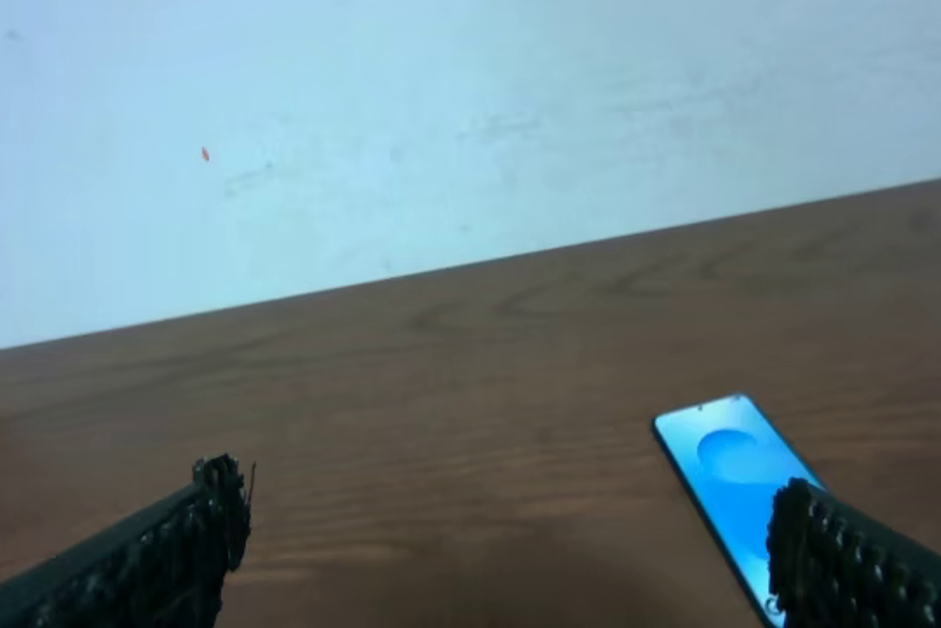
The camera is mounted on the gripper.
remaining TCP advance to the phone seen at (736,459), in m?

Along the tool axis, the phone sits beyond the tool tip by 0.214 metres.

Which way should I jog the tool to line it up with the phone, left or right?

Relative to the gripper, the phone is on the right.

